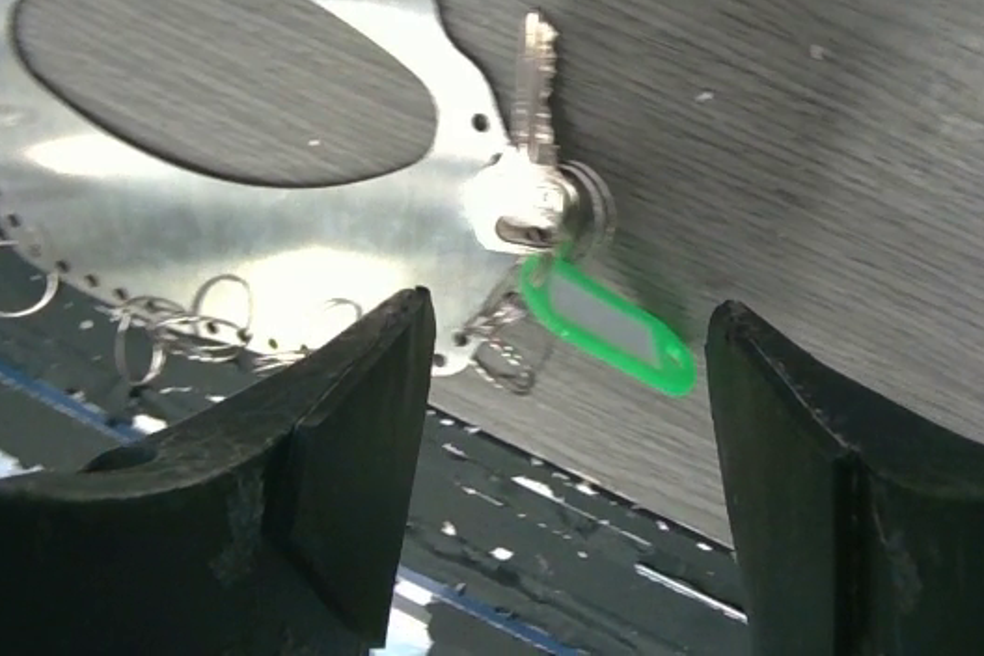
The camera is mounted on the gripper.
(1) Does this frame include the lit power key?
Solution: no
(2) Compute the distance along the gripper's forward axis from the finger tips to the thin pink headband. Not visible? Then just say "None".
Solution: None
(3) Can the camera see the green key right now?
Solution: yes
